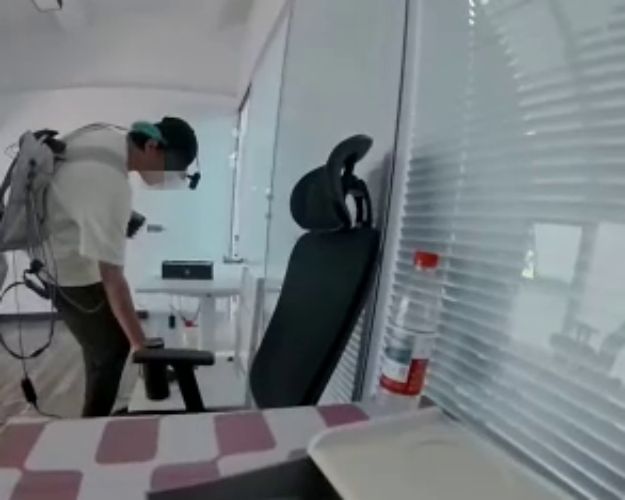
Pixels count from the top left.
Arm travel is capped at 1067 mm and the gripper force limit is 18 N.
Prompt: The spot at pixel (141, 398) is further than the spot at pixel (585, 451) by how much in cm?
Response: Seen from the camera, the spot at pixel (141, 398) lies further off than the spot at pixel (585, 451) by about 71.0 centimeters.

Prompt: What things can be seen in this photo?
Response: A person with a backpack, an office chair, a bottle, blinds, a checked tablecloth, a tray and a white table.

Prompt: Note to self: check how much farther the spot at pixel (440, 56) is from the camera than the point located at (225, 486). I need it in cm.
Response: The additional distance from the camera to the spot at pixel (440, 56), beyond the point located at (225, 486), is 40.6 centimeters.

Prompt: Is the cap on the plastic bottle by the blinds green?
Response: No, the cap is red.

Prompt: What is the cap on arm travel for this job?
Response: 1067 mm.

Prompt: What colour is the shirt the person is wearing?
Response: White.

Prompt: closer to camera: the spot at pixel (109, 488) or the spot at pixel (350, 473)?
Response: Between the spot at pixel (109, 488) and the spot at pixel (350, 473), the one more in the foreground is the spot at pixel (350, 473).

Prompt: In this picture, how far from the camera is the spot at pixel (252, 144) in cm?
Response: Along the camera's viewing axis, the spot at pixel (252, 144) is 244.8 centimeters out.

